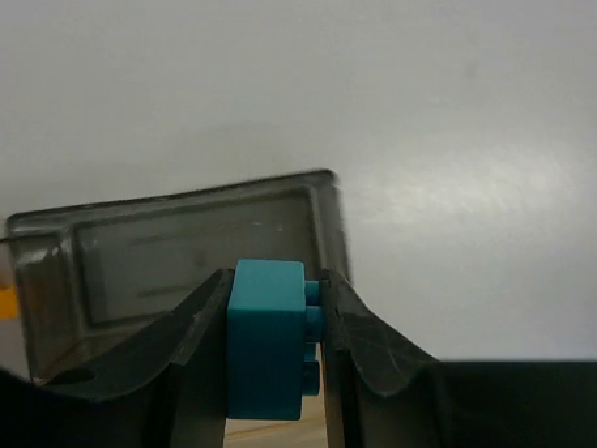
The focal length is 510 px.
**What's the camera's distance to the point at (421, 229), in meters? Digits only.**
0.320

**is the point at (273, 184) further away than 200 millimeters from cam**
yep

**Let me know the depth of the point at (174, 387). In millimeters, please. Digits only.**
73

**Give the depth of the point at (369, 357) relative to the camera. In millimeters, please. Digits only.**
82

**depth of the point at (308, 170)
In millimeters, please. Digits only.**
314

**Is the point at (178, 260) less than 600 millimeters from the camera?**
yep

